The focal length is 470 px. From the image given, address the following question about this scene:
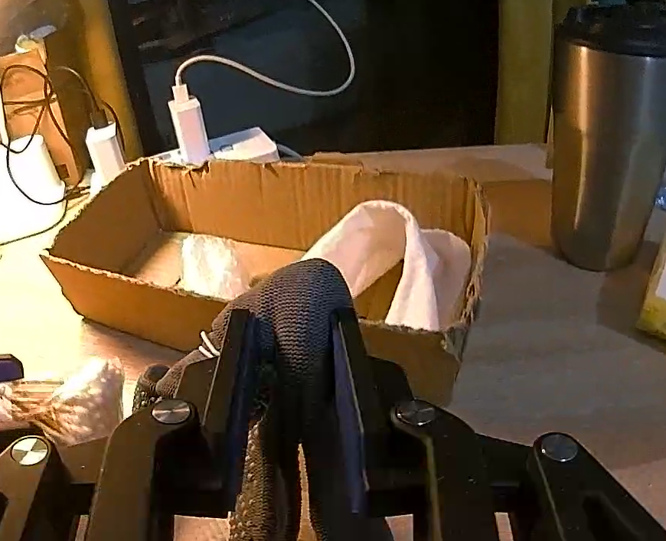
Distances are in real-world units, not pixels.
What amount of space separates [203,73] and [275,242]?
54.0 centimetres

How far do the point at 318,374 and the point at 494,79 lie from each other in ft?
3.16

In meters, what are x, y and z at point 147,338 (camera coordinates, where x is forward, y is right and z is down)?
(0.285, -0.118, 0.047)

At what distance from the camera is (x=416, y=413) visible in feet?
0.27

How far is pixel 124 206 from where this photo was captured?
33.5cm

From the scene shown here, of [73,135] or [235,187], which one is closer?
[235,187]

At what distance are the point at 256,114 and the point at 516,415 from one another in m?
0.74

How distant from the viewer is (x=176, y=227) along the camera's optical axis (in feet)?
1.22

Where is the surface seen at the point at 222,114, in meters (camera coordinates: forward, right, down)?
(0.804, -0.200, -0.281)

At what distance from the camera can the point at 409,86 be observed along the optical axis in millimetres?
888

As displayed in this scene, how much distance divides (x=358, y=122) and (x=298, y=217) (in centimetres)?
63.9

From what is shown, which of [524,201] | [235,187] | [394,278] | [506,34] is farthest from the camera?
[506,34]

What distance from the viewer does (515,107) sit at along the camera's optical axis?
2.626ft

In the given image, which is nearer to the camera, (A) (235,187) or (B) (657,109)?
(B) (657,109)

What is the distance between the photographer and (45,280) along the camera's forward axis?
1.135 ft

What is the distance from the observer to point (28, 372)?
0.879 ft

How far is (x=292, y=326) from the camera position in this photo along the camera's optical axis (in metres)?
0.12

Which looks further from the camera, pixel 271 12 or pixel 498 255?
pixel 271 12

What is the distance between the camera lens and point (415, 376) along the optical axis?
0.701ft

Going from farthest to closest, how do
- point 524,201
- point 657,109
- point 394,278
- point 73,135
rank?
point 73,135 > point 524,201 > point 394,278 > point 657,109

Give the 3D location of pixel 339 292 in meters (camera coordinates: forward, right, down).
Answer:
(0.123, 0.002, 0.006)

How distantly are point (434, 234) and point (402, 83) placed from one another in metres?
0.72

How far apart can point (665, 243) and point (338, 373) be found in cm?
24.3
